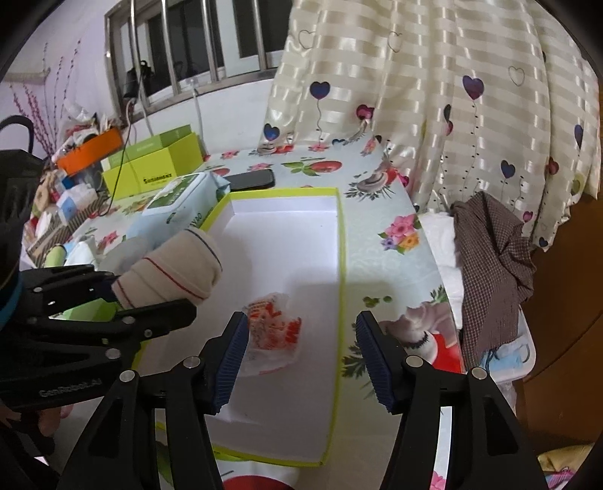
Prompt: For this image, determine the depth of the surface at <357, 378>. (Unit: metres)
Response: Its depth is about 0.144 metres.

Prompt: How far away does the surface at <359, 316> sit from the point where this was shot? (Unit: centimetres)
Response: About 11.3 centimetres.

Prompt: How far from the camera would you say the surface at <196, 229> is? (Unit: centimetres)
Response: The camera is 15.0 centimetres from the surface at <196, 229>.

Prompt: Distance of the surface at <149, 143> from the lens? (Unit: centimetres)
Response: That's 39.7 centimetres.

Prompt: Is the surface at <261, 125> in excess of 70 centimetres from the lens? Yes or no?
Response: no

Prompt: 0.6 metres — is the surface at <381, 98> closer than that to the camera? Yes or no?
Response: yes

